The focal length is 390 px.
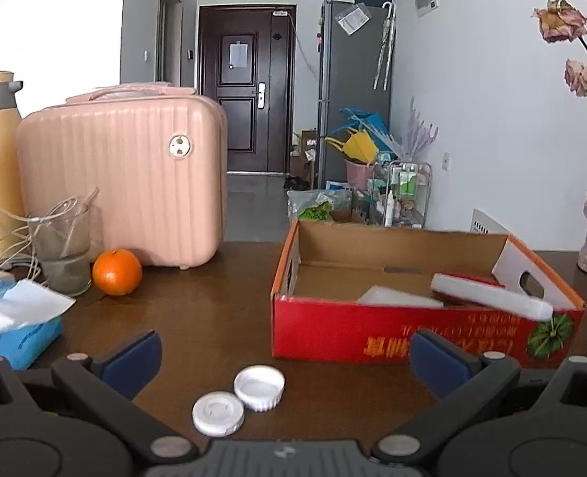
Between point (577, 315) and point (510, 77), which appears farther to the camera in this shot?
point (510, 77)

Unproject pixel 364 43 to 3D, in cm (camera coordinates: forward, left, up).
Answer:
(270.9, -54.8, 149.9)

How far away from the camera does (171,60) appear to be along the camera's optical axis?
3.604 m

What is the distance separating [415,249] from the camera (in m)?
0.541

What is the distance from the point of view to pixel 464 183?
1638mm

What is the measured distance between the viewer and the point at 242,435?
26.9 cm

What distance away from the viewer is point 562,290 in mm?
362

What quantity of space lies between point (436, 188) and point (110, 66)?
223.7cm

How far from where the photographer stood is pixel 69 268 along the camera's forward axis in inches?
17.08

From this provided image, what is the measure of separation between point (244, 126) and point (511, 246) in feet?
14.448

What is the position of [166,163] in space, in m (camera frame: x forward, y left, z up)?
(0.464, 0.157, 0.094)

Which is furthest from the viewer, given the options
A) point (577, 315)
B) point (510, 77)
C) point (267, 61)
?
point (267, 61)

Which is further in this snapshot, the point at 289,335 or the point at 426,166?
the point at 426,166

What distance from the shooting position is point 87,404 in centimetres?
6.9

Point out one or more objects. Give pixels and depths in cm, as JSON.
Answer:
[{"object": "red cardboard box", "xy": [341, 331], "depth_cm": 34.1}, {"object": "pink case", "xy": [127, 181], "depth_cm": 46.7}]

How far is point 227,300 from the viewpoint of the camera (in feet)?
1.514

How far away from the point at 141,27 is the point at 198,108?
280.9 centimetres

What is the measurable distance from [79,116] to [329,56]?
2.693 m
